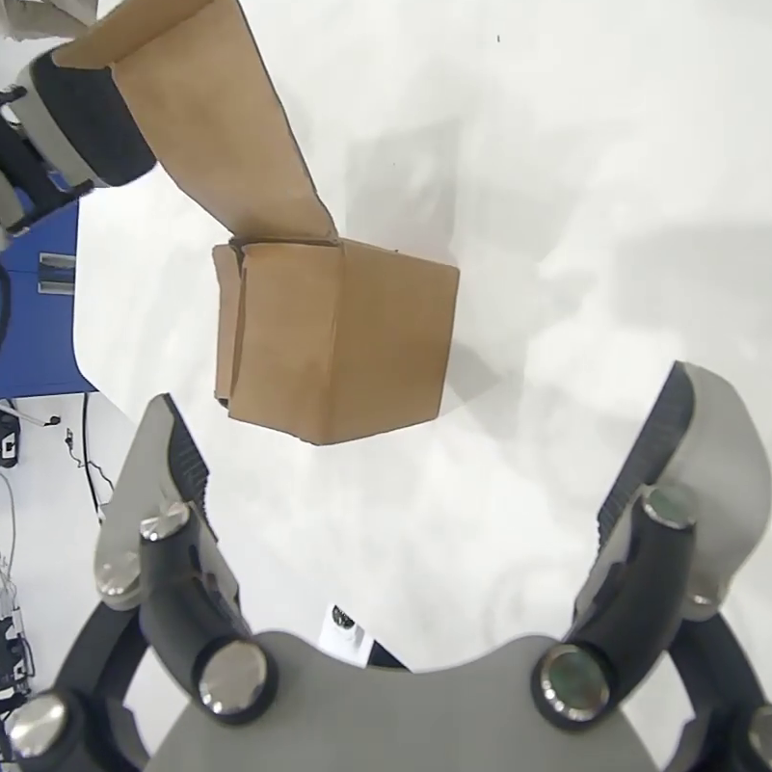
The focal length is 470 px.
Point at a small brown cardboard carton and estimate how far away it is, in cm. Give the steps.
Location: (333, 336)
Endpoints: (94, 26), (408, 424)
Apparent size = √((408 - 94)² + (424 - 26)²) = 507 px
True size ≈ 18.5 cm
Depth = focal length · true size / apparent size = 470 · 18.5 / 507 = 17.1 cm
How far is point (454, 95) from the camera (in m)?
0.231
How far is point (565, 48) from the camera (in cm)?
19.6
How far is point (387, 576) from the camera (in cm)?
26.7
